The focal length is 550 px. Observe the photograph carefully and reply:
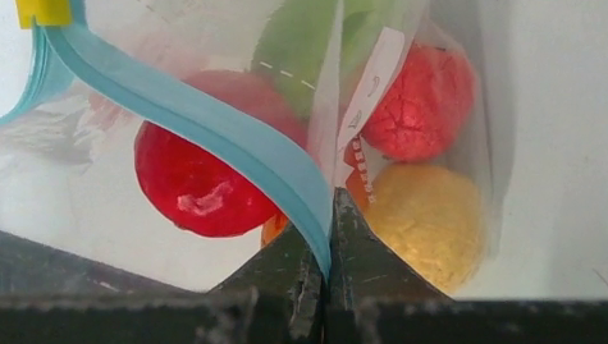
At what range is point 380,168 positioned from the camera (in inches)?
12.00

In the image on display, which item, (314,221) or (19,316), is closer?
(19,316)

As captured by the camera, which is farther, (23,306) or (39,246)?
(39,246)

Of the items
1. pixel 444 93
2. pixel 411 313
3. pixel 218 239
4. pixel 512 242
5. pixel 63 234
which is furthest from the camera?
pixel 63 234

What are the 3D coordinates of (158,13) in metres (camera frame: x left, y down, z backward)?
(0.104, -0.113, -0.390)

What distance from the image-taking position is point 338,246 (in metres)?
0.101

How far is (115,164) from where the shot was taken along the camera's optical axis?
0.442 m

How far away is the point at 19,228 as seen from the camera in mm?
496

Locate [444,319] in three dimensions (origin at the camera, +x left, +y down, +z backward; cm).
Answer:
(-0.9, 0.9, -3.4)

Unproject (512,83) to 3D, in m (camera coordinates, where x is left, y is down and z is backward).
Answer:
(-0.119, -0.051, -0.307)

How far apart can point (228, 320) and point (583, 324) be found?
2.2cm

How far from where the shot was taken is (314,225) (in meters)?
0.111

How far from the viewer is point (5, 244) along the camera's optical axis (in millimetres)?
503

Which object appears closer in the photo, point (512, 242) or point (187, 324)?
point (187, 324)

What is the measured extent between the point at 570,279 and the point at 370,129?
5.66 inches

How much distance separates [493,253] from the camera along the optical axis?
0.325 metres

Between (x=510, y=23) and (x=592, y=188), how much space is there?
0.337 feet

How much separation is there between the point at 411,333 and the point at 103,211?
1.486ft

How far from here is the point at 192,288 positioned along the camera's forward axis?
1.397ft

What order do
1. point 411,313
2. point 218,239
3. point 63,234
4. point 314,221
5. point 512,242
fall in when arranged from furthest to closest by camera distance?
1. point 63,234
2. point 218,239
3. point 512,242
4. point 314,221
5. point 411,313

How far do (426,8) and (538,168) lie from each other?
4.48 inches

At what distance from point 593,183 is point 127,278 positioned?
346 mm

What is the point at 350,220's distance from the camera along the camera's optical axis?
0.381 feet
